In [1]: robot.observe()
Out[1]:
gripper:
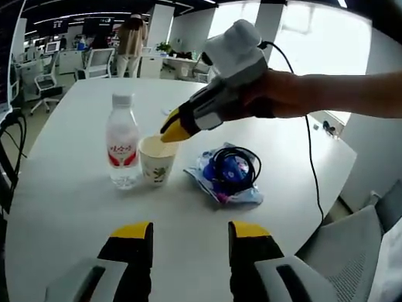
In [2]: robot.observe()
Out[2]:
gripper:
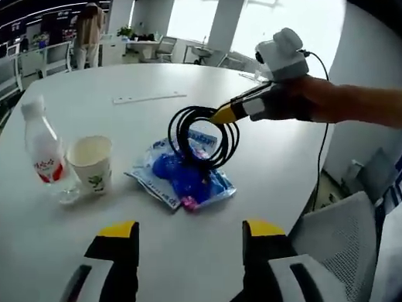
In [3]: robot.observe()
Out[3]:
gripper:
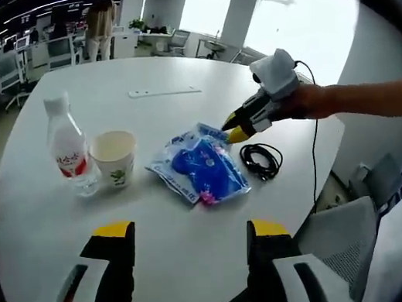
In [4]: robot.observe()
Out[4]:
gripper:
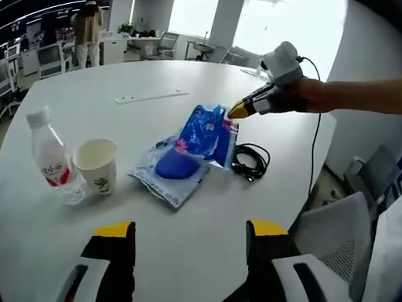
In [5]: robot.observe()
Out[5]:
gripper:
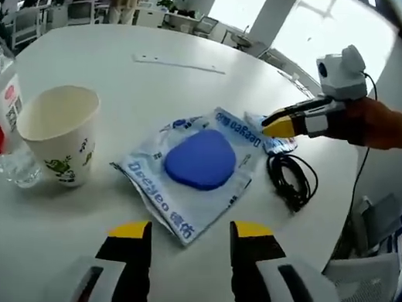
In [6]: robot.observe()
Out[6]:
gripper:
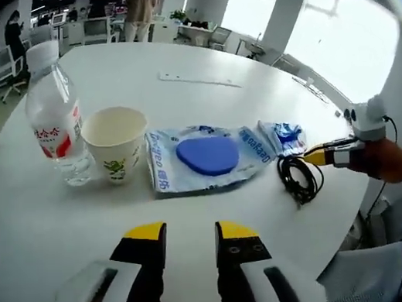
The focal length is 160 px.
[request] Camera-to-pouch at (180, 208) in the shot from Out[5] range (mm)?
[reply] 154
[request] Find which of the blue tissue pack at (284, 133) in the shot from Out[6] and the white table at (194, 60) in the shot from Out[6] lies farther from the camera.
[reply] white table
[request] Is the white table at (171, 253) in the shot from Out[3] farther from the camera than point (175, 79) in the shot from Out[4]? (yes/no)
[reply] No.
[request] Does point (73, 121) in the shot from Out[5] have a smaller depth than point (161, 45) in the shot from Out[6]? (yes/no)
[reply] Yes.
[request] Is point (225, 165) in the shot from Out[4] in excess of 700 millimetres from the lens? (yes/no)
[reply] No.
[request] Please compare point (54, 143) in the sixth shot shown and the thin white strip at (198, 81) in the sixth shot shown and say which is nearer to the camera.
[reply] point (54, 143) in the sixth shot shown
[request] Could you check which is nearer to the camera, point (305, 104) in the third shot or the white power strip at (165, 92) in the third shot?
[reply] point (305, 104) in the third shot
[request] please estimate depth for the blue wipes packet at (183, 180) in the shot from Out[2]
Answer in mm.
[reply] 279
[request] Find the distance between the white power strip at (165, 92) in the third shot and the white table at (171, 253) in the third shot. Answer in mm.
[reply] 518
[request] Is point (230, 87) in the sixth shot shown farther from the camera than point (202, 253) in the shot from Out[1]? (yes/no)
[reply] Yes.
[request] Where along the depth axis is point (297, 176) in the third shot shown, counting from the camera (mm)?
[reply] 392
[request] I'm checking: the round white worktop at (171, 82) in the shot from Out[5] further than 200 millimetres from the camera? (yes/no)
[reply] Yes.
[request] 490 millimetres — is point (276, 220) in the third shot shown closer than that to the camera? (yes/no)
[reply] Yes.
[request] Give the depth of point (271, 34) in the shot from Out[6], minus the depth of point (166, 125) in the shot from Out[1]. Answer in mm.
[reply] 1997
